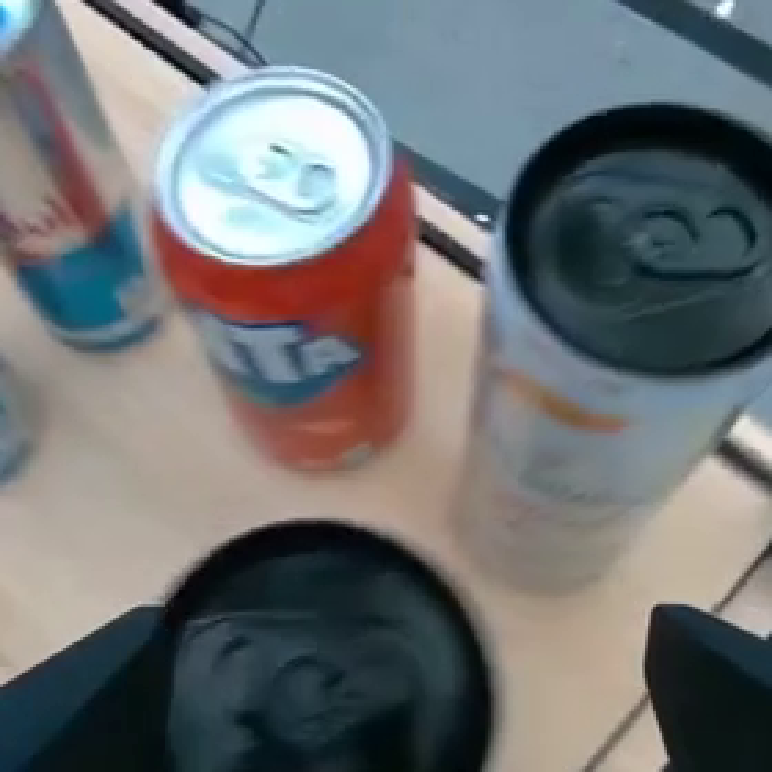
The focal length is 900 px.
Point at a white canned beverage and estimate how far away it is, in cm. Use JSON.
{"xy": [663, 241], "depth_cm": 15.2}
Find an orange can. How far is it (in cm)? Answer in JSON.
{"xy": [282, 191], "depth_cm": 20.2}
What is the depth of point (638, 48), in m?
1.439
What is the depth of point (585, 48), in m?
1.449
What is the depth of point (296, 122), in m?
0.209
